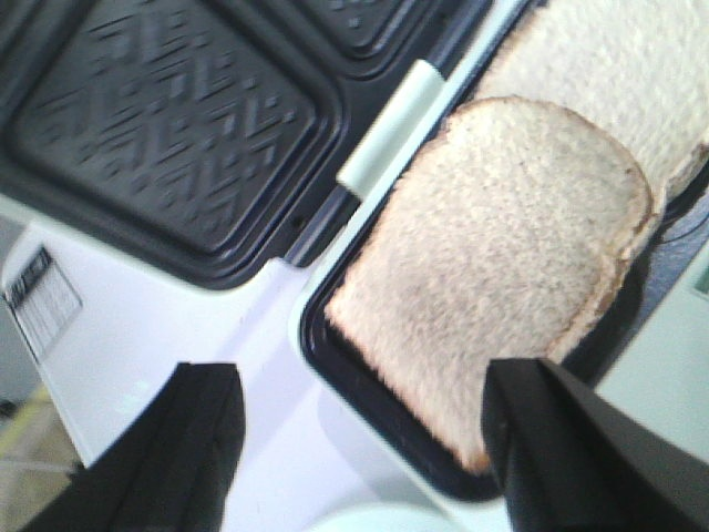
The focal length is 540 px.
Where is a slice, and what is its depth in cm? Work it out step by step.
Position in the image: (503, 244)
Endpoints: (392, 388), (593, 125)
Size in pixels = √((593 − 392)² + (388 − 125)²) = 331 px
Real size ≈ 13.6 cm
Distance from the camera = focal length × real size ÷ size in pixels = 540 × 13.6 ÷ 331 = 22.2 cm
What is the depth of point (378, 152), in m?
0.280
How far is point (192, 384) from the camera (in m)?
0.097
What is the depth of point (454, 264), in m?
0.235
